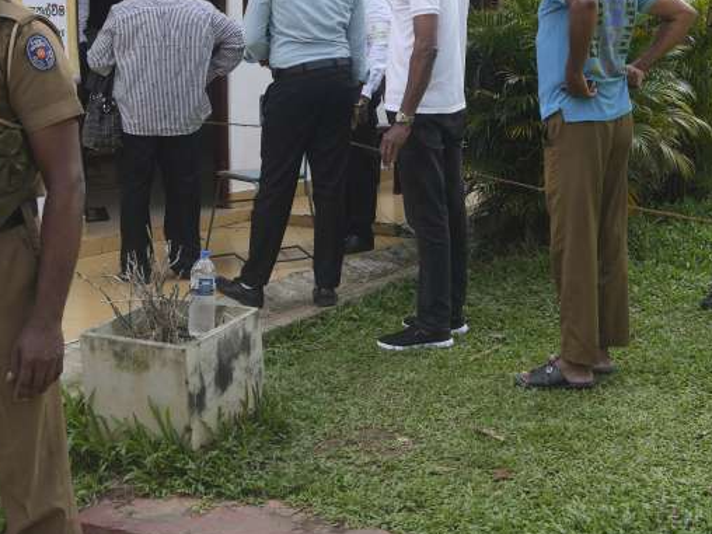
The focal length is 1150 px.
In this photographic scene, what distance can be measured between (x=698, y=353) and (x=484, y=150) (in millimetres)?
2266

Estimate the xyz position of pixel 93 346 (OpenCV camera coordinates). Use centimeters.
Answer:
(-89, 27, 403)

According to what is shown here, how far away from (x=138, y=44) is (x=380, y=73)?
55.1 inches

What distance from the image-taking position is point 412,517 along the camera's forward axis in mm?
3440

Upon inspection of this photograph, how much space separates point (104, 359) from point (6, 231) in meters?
1.43

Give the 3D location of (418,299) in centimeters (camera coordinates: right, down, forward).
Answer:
(29, 14, 525)

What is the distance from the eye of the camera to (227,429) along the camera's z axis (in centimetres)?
406

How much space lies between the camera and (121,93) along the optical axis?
5779mm

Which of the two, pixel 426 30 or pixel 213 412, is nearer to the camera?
pixel 213 412

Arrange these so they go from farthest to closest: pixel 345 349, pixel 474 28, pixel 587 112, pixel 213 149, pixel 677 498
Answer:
1. pixel 213 149
2. pixel 474 28
3. pixel 345 349
4. pixel 587 112
5. pixel 677 498

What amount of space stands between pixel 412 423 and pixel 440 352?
90 cm

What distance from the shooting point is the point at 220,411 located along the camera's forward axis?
4.04 metres

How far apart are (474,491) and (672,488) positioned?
0.60 meters

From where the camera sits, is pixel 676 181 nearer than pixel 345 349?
No

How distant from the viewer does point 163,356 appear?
3919 mm

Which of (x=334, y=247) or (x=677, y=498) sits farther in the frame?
(x=334, y=247)

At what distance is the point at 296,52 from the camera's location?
534cm

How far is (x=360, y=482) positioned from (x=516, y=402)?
0.91 m

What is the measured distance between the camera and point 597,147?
434 cm

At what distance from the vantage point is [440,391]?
4567 millimetres

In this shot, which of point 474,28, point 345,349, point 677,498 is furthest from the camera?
point 474,28

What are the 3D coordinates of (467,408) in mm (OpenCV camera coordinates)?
(421, 527, 4361)

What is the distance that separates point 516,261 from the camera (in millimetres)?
6736
